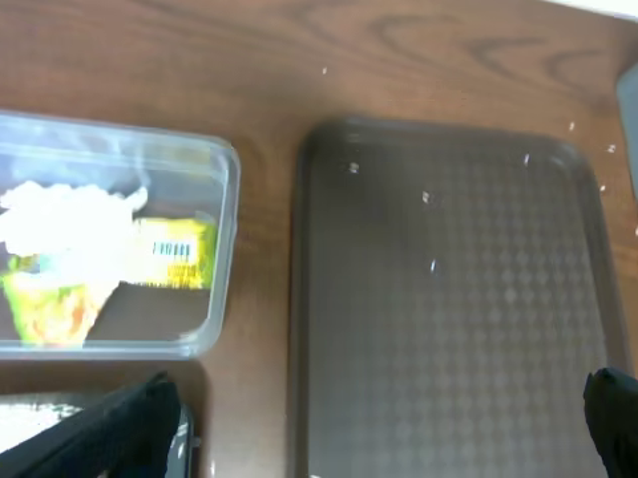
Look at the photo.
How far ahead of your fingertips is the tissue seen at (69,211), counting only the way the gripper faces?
22 centimeters

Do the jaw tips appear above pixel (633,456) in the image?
yes

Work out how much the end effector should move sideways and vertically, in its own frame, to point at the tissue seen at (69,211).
left by 23 centimeters; down by 5 centimeters

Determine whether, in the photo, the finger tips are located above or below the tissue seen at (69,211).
below

